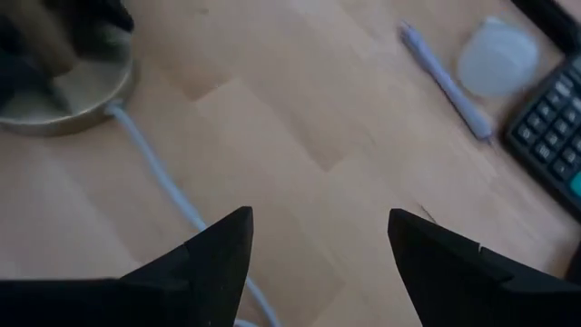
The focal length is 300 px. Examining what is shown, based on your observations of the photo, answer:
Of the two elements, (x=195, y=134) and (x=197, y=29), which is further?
(x=197, y=29)

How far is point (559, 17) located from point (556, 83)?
0.388ft

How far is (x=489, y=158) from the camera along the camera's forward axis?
10.94 inches

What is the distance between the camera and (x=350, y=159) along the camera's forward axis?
0.779 feet

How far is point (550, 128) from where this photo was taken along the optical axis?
0.283 metres

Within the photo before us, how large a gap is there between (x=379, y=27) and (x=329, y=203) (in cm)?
18.9

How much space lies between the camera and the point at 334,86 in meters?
0.255

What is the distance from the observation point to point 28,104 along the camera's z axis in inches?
6.78

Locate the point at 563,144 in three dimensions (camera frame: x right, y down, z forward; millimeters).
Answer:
(262, -19, 283)

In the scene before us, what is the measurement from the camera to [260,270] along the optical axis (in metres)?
0.194

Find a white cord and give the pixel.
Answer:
(166, 182)

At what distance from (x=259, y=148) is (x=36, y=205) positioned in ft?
0.456

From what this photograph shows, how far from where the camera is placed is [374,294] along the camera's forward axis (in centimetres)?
20.8

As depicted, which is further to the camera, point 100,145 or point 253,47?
point 253,47

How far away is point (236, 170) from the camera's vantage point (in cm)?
21.0

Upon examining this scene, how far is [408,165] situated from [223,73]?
0.170 m

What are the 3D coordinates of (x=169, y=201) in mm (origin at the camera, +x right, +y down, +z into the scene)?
(-80, 24, 192)

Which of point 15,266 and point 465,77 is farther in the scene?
point 465,77
